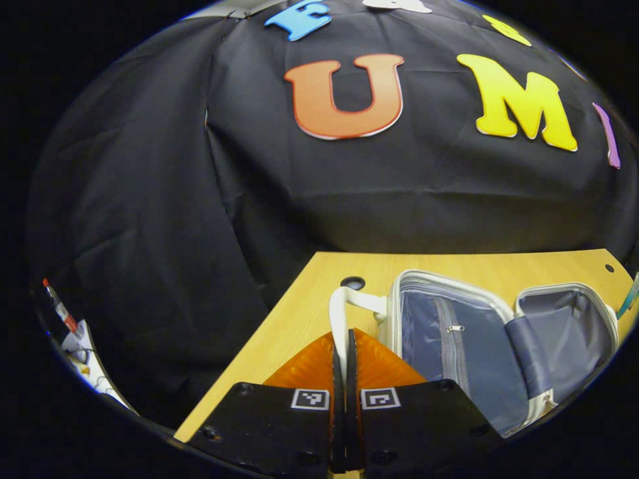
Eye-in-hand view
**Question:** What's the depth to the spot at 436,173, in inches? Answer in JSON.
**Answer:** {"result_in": 15.9}

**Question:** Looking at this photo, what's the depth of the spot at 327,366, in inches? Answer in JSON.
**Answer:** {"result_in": 3.6}

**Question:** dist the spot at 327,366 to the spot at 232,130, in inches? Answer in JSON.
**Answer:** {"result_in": 25.1}

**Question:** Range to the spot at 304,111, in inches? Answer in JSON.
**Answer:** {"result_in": 17.8}

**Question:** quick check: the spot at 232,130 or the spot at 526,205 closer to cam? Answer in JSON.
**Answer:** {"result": "spot at 526,205"}

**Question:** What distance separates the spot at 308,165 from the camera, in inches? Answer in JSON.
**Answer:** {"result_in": 19.7}

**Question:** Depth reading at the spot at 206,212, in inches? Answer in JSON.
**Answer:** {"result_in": 21.5}

